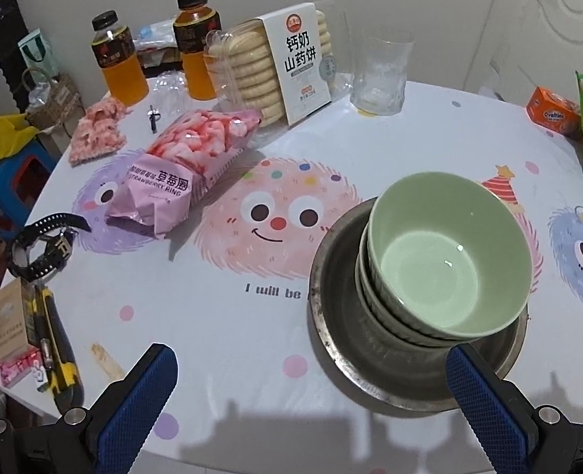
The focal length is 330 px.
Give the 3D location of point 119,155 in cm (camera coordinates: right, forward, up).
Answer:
(-24.5, 40.7, 11.7)

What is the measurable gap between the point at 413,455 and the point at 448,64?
1.169 meters

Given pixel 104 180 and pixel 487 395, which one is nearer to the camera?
pixel 487 395

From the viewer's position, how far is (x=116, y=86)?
435 mm

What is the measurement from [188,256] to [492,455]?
0.306 m

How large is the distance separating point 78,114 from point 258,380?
4.796ft

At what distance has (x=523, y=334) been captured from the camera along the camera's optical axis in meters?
0.208

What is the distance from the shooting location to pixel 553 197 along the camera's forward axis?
346mm

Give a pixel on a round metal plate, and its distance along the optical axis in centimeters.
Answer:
(353,357), 22.3 centimeters

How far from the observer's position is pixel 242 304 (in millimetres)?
291

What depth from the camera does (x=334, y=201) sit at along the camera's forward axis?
34.7cm

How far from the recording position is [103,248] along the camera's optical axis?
1.077ft

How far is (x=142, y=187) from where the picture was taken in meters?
0.291

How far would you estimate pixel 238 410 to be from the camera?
24.1 cm

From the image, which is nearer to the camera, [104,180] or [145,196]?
[145,196]

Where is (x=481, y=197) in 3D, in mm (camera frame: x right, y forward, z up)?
(138, 208, 30)

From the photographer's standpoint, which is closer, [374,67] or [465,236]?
[465,236]

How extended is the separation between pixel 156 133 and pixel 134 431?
435 millimetres
